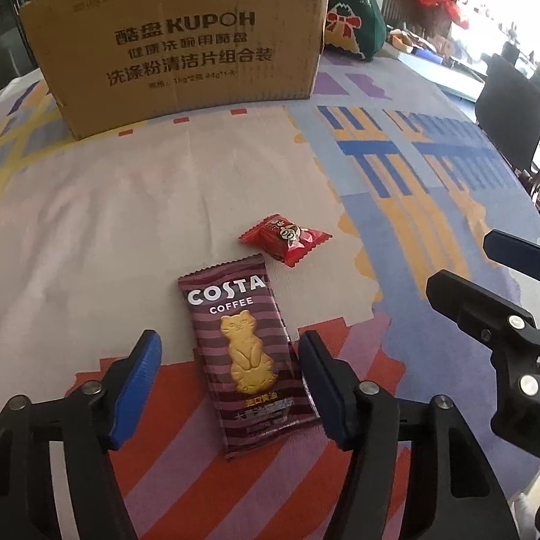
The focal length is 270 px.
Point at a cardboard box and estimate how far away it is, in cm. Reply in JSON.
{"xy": [184, 48], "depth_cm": 15.5}
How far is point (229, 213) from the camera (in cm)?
16.1
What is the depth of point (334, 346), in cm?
12.4
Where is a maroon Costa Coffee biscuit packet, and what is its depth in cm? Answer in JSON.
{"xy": [248, 365], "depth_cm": 11.3}
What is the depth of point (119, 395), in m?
0.07
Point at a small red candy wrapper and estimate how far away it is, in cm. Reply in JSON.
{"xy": [285, 240], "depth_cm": 12.9}
